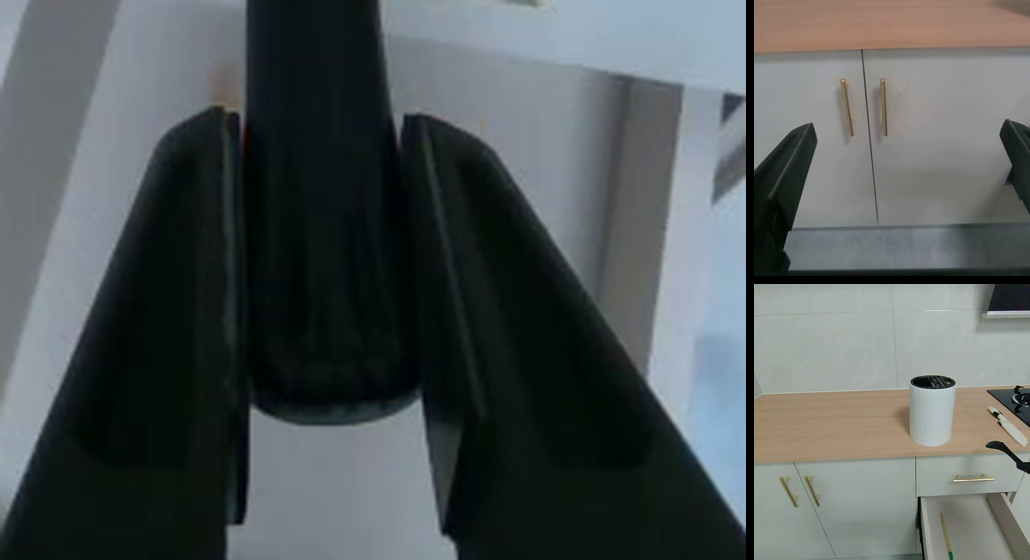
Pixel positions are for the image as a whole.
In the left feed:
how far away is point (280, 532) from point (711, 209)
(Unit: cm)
Around 27.8 centimeters, point to point.
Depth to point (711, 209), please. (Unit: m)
Its depth is about 0.483 meters.
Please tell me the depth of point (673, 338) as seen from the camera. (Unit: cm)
The camera is 46.5 centimeters from point (673, 338).
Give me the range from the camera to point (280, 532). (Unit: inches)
Around 22.7 inches.
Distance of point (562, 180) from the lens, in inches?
It's about 23.7 inches away.
